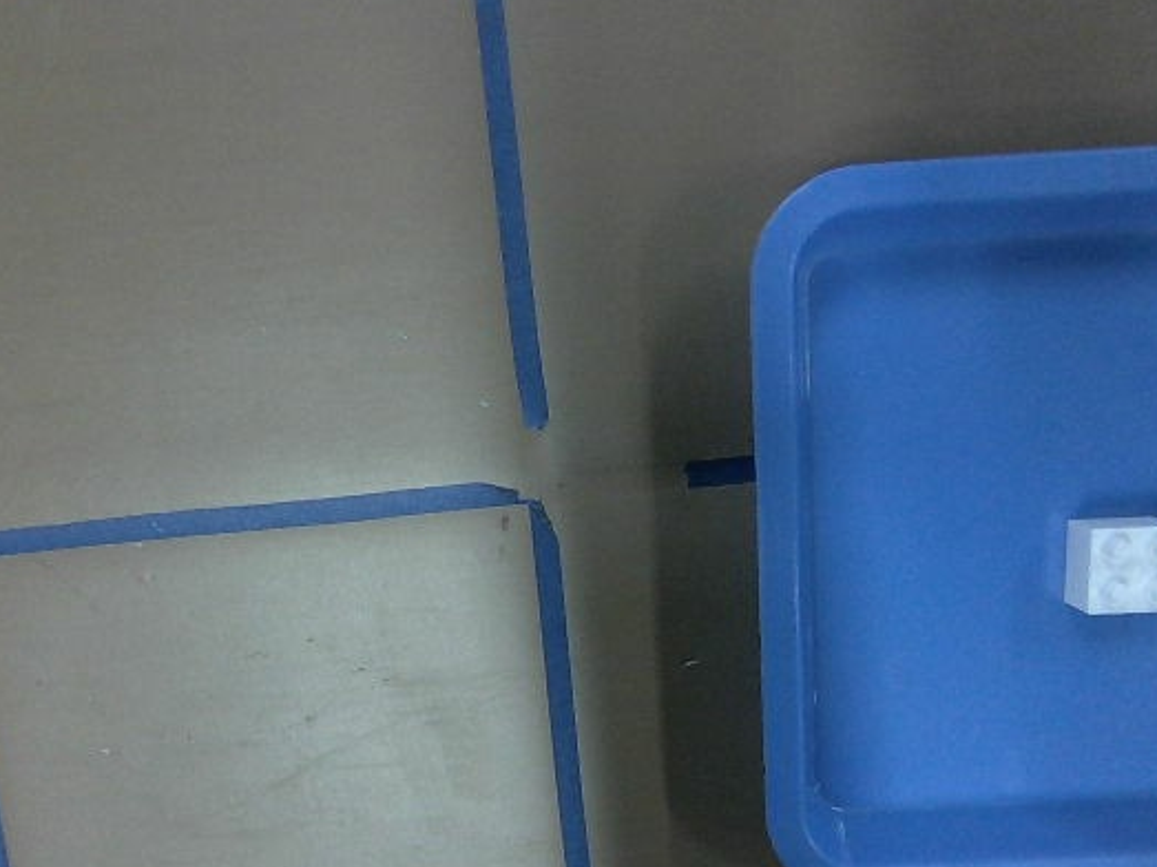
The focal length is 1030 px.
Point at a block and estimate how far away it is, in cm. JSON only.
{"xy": [1120, 558], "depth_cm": 37.0}
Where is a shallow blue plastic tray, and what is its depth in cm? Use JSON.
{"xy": [1007, 341], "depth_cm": 37.8}
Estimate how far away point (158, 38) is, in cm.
36.9
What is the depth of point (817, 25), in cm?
36.2
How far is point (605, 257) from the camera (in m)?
0.378
